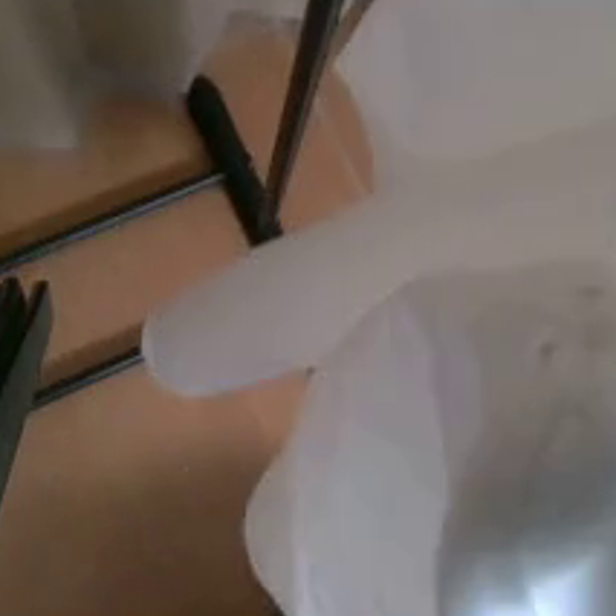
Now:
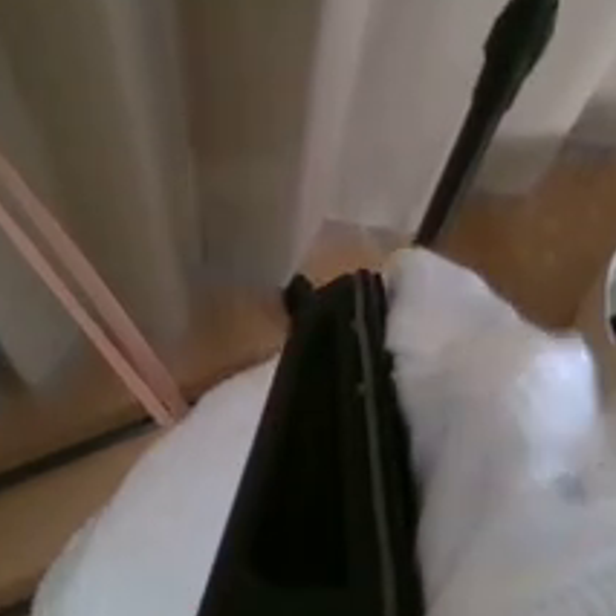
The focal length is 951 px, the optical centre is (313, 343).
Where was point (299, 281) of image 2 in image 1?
[202, 84]
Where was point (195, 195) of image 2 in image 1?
out of view
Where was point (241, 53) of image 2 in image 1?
out of view
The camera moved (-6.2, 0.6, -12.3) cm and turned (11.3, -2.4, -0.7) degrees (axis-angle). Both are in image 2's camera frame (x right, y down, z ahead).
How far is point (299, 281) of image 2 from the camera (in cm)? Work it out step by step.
In image 1: (202, 84)
Lens distortion: small
With the camera's turn undone = (202, 84) rotated by (-11.3, 2.4, 0.7) degrees = (247, 277)
Disparity in x = 247 - 299 = -52 px
Pixels from centre = 247 - 313 = -66 px
Depth = (focal length · move right - pixels from centre · move ahead) / disparity = (951 · (-6.2) - (-66) · (-12.3)) / (-52) = (-5896.2 - 811.8) / (-52) = -6708 / (-52) = 129.0 cm
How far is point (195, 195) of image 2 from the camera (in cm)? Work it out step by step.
In image 1: out of view, so can't triangulate
Depth by eye ≈ 112.4 cm
